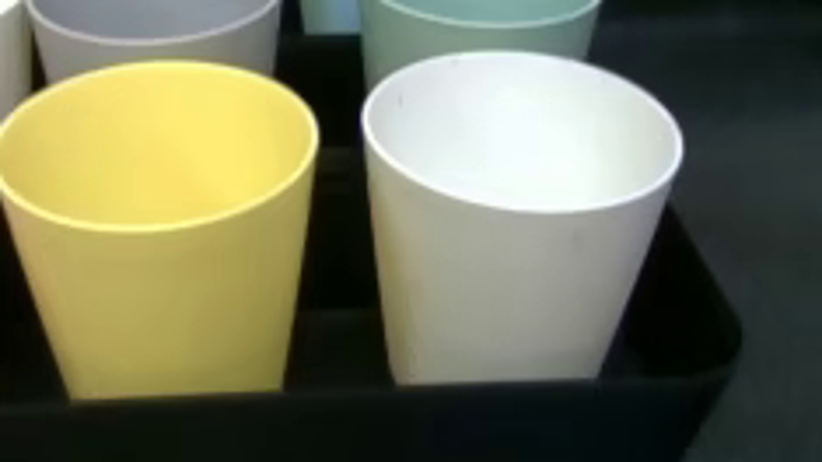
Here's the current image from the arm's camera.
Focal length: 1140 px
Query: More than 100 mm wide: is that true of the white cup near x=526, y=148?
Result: no
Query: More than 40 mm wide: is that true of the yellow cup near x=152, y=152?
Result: yes
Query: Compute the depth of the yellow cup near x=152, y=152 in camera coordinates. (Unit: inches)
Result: about 11.7 in
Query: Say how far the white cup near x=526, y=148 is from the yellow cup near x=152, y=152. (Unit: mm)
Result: about 98 mm
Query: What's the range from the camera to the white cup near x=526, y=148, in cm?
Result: about 29.6 cm
